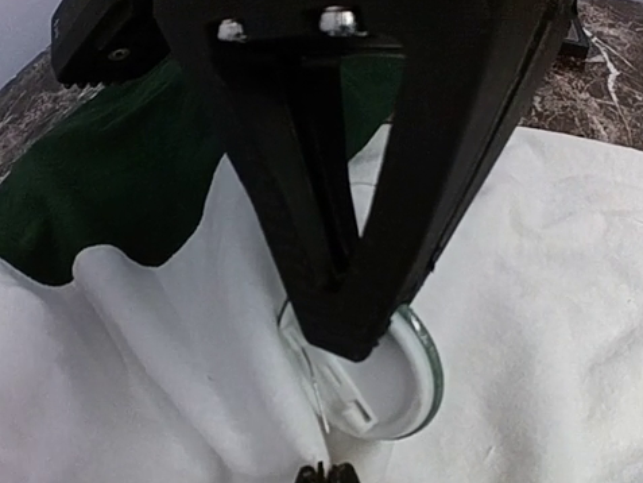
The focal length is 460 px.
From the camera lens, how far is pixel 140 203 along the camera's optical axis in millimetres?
197

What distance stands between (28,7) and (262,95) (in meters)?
0.465

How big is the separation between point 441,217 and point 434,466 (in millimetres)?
87

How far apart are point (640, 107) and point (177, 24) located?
26.3 cm

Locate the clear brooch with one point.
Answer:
[407,385]

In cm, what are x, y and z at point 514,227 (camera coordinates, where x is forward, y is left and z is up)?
(17.1, -7.6, 0.5)

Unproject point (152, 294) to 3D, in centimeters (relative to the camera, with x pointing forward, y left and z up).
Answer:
(15.7, 6.0, -1.9)

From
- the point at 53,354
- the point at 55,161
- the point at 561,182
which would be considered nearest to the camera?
the point at 53,354

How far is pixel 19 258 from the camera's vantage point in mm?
176

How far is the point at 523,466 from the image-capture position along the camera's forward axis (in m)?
0.114

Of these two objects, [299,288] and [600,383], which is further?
[600,383]

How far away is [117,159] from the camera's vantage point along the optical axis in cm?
21.5

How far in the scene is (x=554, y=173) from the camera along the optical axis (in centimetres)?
18.8

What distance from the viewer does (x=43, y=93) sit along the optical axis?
12.01 inches

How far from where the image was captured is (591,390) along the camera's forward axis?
127 mm

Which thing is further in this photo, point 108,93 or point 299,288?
point 108,93

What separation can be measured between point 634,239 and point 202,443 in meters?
0.178

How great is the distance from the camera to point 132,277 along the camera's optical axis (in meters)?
0.159
